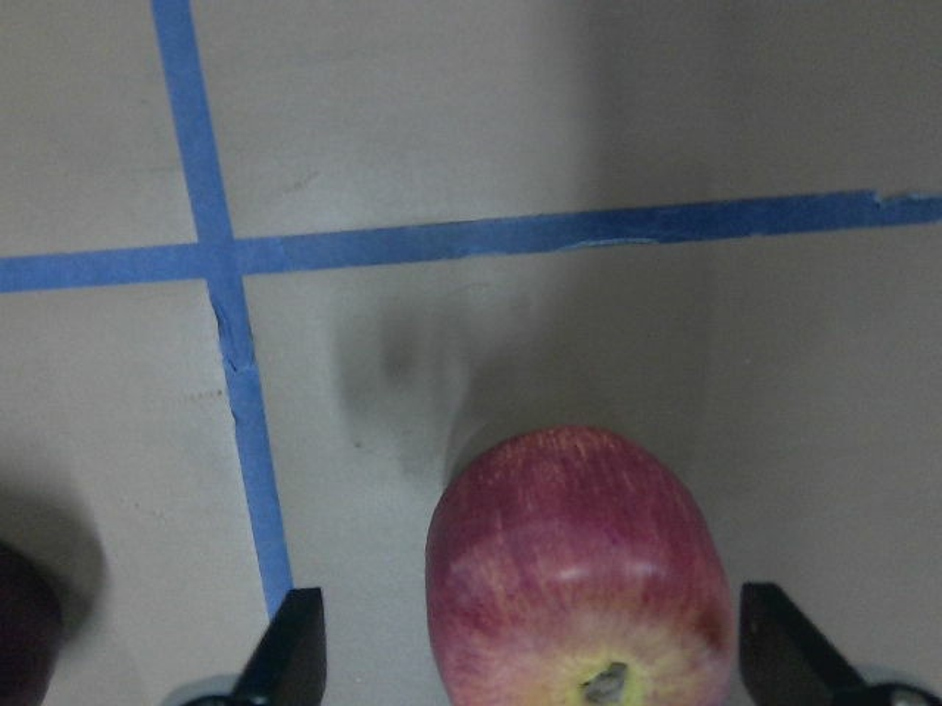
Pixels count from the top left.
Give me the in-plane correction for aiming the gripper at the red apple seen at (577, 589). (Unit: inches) 0.4 inches to the right, 0.4 inches up
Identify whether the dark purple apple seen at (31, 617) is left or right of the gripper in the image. Left
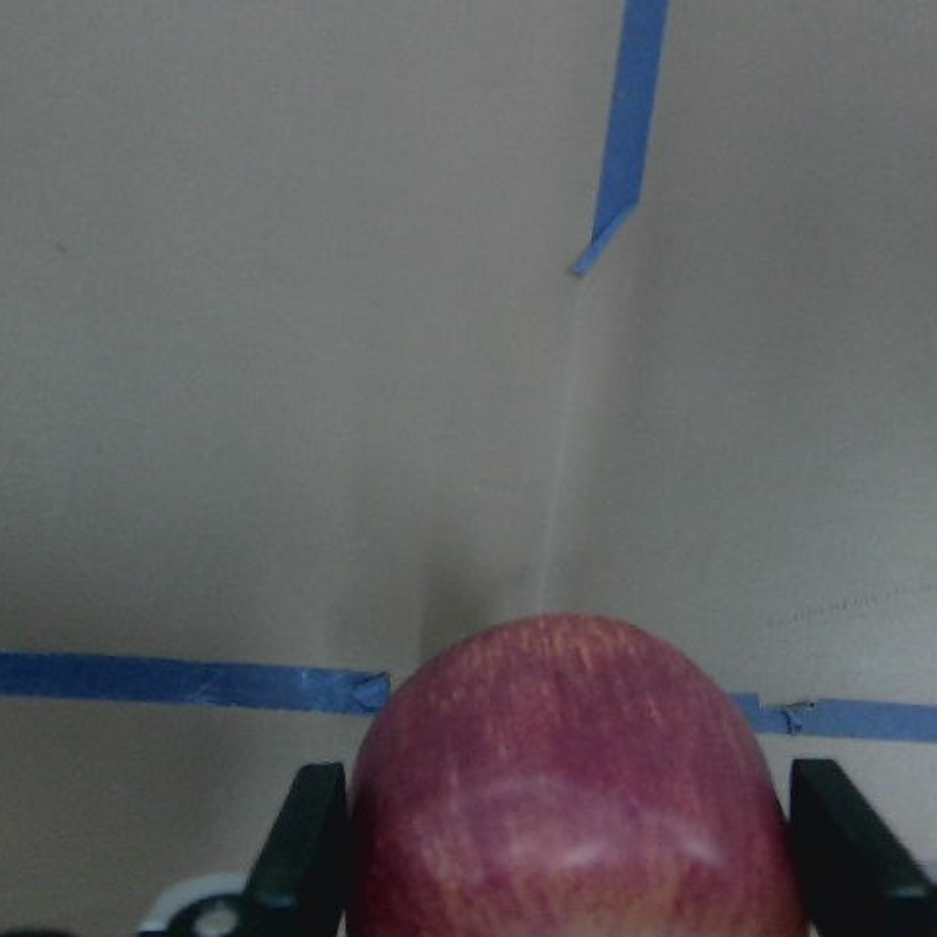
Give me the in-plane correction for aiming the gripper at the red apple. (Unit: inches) 0.1 inches to the left, 0.3 inches up
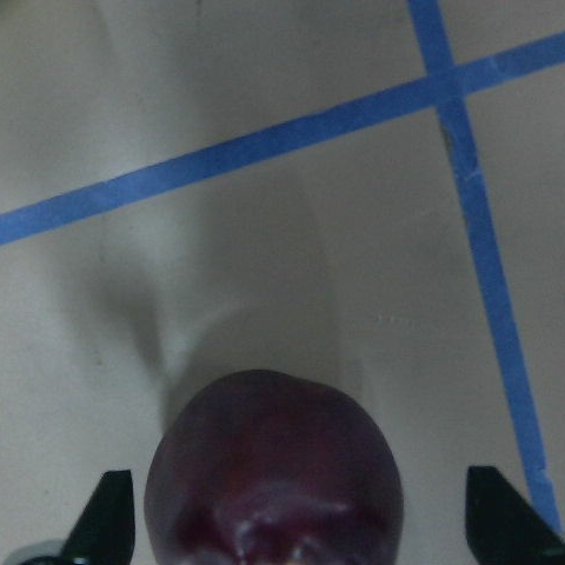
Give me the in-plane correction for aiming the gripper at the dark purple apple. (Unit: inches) 0.3 inches to the left, 0.5 inches up
